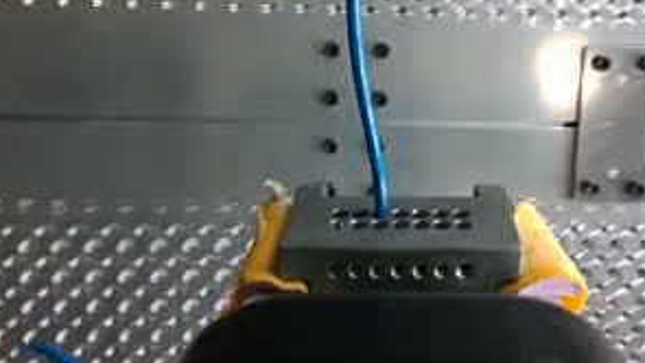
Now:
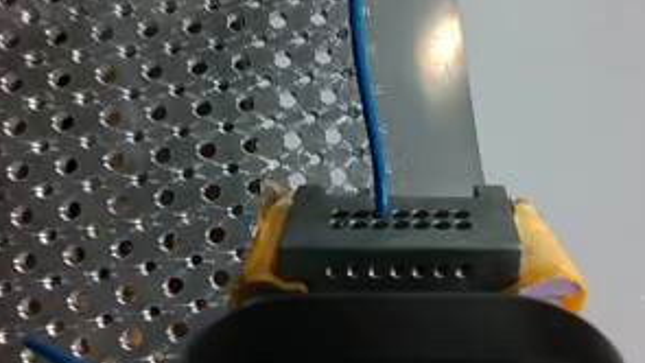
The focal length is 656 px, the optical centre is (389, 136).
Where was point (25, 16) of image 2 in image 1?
out of view
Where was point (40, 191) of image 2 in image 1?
out of view
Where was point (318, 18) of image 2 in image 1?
out of view
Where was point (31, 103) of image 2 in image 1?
out of view
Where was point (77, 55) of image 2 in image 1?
out of view
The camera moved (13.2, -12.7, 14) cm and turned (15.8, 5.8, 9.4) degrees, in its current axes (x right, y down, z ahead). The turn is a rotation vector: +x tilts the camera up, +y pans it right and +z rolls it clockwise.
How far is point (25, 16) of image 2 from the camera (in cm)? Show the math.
In image 1: out of view, so can't triangulate
Estimated depth ≈ 30.0 cm
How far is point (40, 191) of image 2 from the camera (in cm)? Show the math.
In image 1: out of view, so can't triangulate
Estimated depth ≈ 29.2 cm
